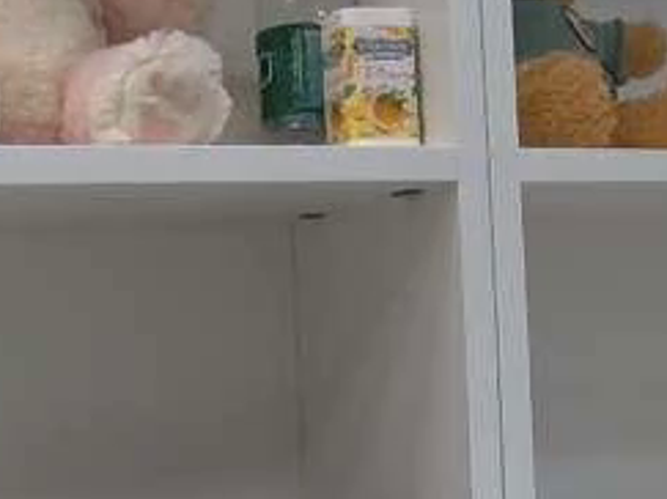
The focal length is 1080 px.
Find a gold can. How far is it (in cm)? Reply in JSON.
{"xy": [371, 42], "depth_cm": 57.6}
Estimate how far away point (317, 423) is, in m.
0.75
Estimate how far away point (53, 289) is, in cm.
72.5
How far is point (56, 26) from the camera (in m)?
0.58
